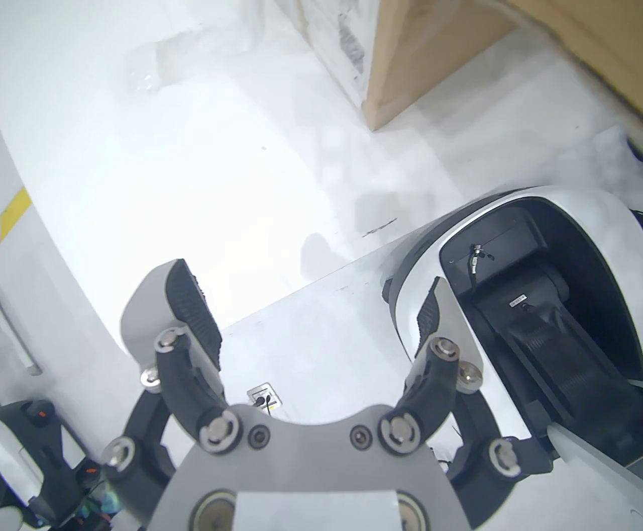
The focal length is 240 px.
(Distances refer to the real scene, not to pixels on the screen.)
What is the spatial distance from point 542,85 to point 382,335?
0.76 m

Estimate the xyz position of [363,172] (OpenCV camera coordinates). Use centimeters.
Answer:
(4.9, -9.1, 22.9)

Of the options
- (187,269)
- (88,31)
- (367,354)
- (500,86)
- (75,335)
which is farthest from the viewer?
(75,335)

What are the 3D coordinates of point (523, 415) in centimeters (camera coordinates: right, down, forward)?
(49.2, 34.5, 51.9)

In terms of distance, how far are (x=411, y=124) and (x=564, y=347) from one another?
651mm

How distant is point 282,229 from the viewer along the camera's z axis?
250 millimetres

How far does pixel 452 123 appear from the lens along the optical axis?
0.688ft

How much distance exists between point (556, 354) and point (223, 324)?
0.72 metres

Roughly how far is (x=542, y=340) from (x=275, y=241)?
2.207 ft

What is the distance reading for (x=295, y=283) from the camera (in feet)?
0.85

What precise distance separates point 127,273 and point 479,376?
35.0 cm

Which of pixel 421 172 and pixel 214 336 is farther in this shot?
pixel 421 172

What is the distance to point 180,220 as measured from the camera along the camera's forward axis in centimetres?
26.2

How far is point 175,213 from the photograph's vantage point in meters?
0.26

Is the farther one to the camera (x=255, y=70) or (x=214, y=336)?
(x=255, y=70)

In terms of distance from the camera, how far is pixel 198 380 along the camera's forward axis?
0.07 meters

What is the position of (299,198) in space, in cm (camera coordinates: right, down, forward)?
(-1.3, -6.9, 24.1)

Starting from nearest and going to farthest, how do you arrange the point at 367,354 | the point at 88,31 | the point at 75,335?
the point at 88,31, the point at 367,354, the point at 75,335

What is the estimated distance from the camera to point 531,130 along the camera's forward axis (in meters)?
0.20

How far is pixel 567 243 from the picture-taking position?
0.48 metres

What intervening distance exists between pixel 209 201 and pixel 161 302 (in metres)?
0.20

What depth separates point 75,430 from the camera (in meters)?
1.21

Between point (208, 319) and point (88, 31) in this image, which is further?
point (88, 31)
